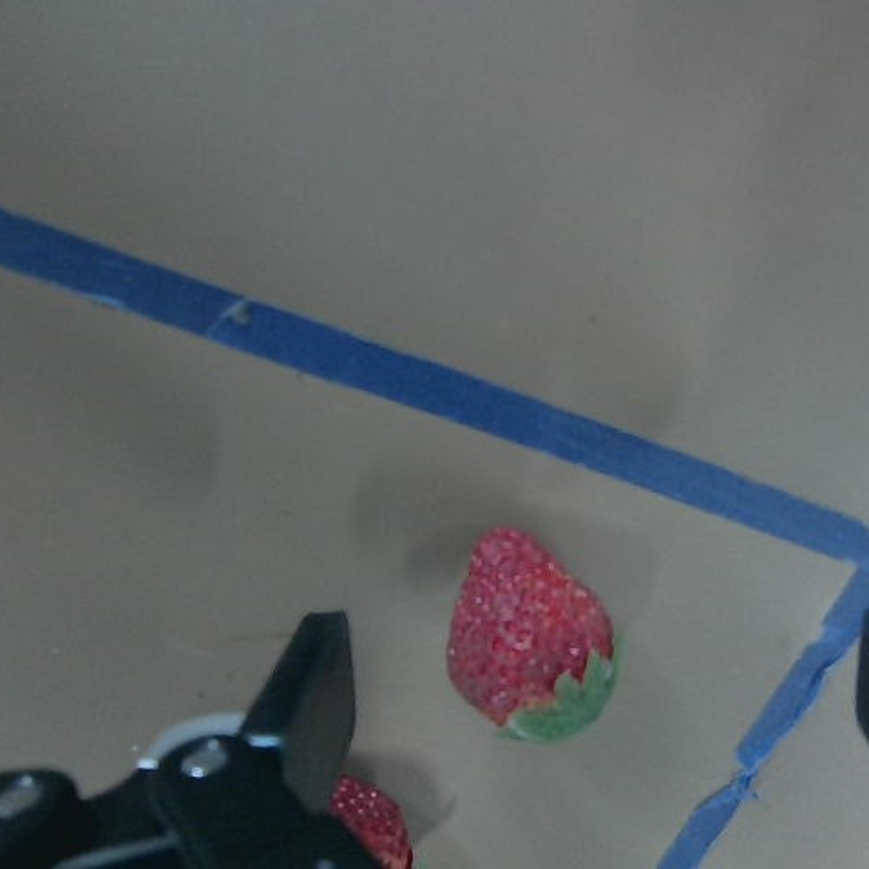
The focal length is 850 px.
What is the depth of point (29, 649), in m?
0.170
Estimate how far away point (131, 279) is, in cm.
14.2
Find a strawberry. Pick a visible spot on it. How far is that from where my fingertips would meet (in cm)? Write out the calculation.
Where the fingertips would meet: at (601, 637), depth ≈ 15.9 cm
Strawberry: at (529, 650), depth ≈ 14.7 cm
Forward = object depth − fingertip depth = 14.7 − 15.9 = -1.2 cm
Right of the fingertips ≈ -1.3 cm
Down from the fingertips ≈ -0.1 cm
Straight-line distance = √(forward² + right² + down²) = √((-1.2)² + (-1.3)² + (-0.1)²) = 1.8 cm
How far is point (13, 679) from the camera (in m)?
0.173
